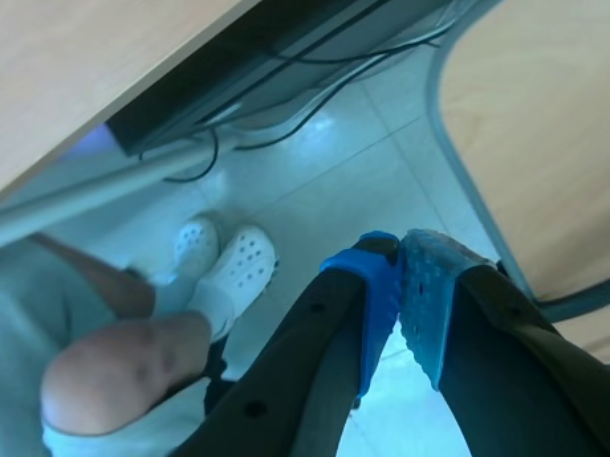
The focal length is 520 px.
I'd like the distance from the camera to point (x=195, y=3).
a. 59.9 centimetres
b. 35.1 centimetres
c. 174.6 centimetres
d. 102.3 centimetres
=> b
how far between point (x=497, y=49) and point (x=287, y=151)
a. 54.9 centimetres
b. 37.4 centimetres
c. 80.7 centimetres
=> c
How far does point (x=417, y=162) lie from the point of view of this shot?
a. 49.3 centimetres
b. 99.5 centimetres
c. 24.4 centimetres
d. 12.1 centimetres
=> b
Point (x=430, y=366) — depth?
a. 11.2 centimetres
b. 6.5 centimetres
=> a
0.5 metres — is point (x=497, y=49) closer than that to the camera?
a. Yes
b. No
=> a
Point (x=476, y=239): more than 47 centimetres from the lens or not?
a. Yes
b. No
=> a
